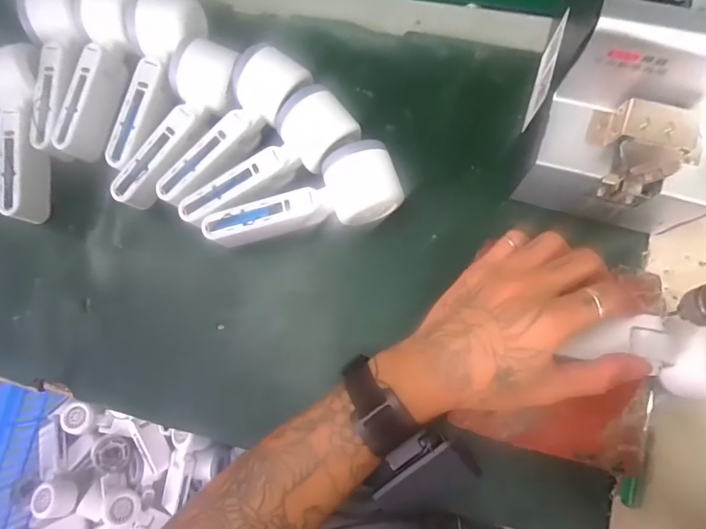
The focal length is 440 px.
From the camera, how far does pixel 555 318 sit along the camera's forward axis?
10.55 inches

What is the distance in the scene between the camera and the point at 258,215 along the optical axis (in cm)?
36.4

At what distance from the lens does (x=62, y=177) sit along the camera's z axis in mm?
413

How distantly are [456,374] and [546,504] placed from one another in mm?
152

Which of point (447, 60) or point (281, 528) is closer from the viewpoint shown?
point (281, 528)

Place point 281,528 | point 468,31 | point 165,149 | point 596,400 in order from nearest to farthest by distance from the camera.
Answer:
point 281,528, point 596,400, point 165,149, point 468,31

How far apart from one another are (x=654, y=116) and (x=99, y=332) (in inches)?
17.88

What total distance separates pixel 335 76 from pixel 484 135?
0.149 metres

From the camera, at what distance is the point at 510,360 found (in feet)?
0.892

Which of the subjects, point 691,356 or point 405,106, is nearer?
point 691,356

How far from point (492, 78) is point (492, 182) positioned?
0.098m

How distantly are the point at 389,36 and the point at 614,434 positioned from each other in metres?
0.379

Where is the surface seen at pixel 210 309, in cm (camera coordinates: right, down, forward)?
(-12.6, 4.0, 38.5)

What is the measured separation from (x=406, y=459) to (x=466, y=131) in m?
0.281

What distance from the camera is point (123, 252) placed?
39.5 centimetres

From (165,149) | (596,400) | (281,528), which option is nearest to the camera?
(281,528)

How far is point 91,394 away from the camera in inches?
14.74

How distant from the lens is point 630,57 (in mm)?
269

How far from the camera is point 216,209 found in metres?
0.365

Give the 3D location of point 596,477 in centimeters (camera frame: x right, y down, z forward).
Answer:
(18.6, 16.3, 34.0)

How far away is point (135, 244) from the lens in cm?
39.7

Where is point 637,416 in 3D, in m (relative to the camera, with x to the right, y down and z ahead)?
(0.197, 0.106, 0.310)

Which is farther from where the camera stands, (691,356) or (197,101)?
(197,101)
